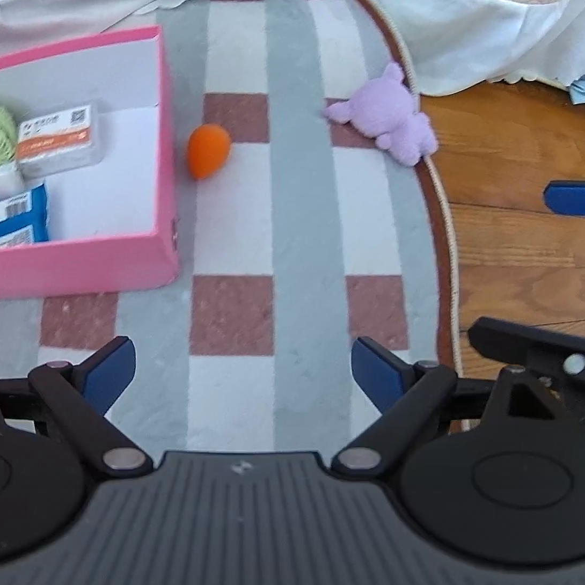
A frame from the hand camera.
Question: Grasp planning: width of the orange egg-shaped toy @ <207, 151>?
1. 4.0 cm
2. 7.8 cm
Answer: 1.

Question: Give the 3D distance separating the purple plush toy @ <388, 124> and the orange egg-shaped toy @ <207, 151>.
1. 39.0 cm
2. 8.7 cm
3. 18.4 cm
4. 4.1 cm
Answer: 3.

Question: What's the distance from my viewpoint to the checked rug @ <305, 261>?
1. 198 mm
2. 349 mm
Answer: 2.

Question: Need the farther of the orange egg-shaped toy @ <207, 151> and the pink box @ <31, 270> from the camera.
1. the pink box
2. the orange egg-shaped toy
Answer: 2.

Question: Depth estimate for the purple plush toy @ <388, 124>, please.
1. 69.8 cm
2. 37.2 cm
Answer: 2.

